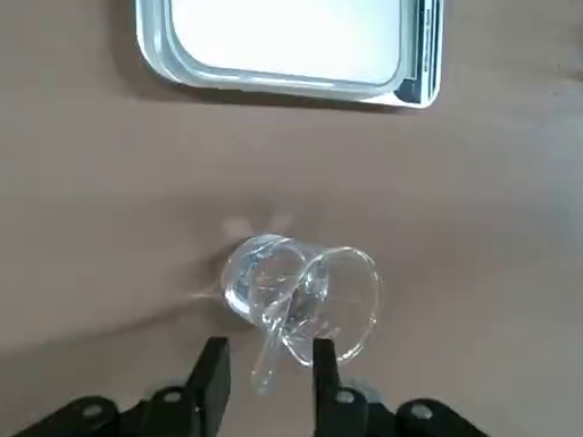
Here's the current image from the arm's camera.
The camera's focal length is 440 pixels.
point (130, 297) observed depth	8.8 inches
camera depth of the balance at (284, 15)	8.5 inches
point (529, 191) depth estimate	16.3 inches
range point (216, 302) to the balance at (284, 15)	6.1 inches
point (401, 90) vs point (118, 400) depth delta	2.4 inches
